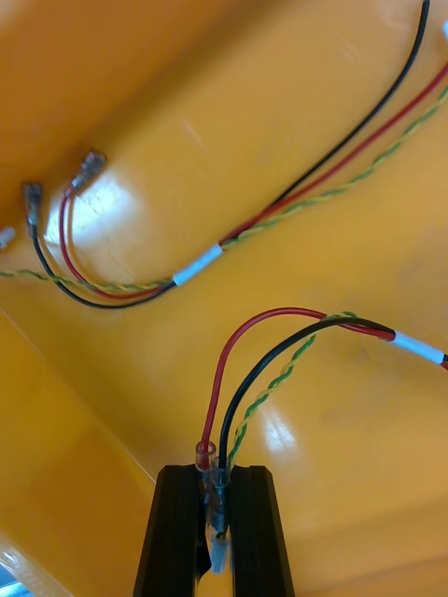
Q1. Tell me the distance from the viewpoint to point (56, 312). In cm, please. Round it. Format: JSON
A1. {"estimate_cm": 17}

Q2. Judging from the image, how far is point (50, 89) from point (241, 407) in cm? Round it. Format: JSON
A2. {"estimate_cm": 14}

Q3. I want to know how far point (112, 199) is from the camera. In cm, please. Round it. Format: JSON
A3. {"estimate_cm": 15}

